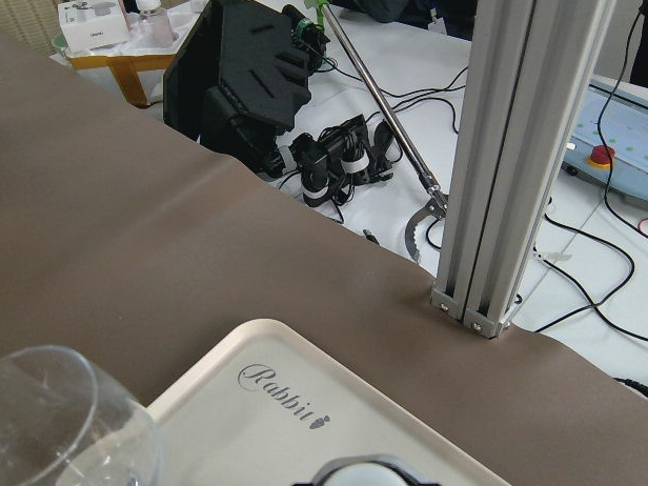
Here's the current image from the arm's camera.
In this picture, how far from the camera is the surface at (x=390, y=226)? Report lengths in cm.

68.0 centimeters

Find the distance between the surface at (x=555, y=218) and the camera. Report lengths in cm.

67.7 centimeters

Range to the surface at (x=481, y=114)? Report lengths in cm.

30.8 centimeters

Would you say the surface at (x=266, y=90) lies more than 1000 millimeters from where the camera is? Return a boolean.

false

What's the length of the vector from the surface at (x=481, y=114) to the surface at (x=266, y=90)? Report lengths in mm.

490 millimeters

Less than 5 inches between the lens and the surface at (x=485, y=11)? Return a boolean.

false

